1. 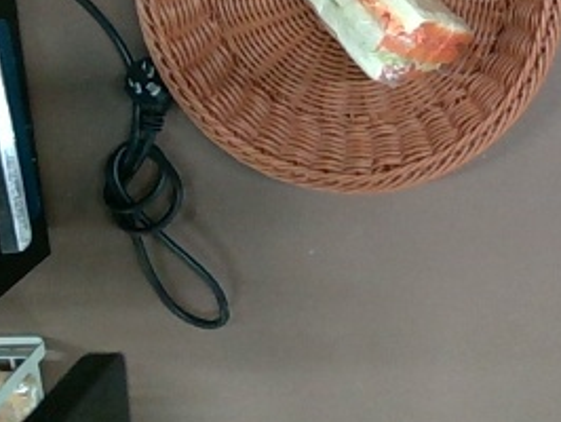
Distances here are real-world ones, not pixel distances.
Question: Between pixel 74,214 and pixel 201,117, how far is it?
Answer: ~17.0 centimetres

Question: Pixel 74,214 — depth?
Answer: ~70.4 centimetres

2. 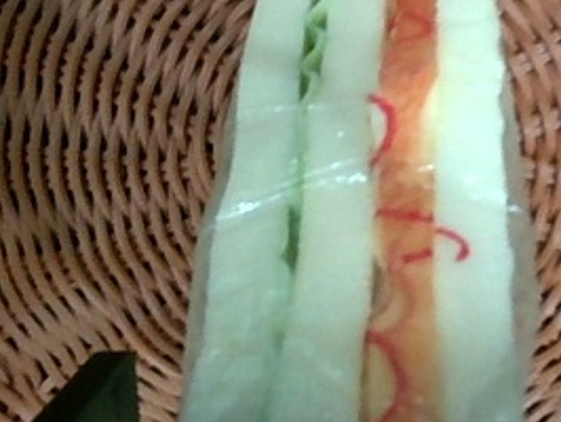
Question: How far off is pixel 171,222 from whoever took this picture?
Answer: ~21.8 centimetres

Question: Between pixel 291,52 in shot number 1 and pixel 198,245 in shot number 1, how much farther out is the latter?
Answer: ~9.0 centimetres

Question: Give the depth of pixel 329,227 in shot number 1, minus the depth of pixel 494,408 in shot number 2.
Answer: 54.2 centimetres

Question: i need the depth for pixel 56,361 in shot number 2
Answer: ~23.3 centimetres

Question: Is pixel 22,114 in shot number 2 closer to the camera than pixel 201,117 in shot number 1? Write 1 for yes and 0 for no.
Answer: 1

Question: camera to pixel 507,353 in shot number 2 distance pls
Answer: ~12.5 centimetres

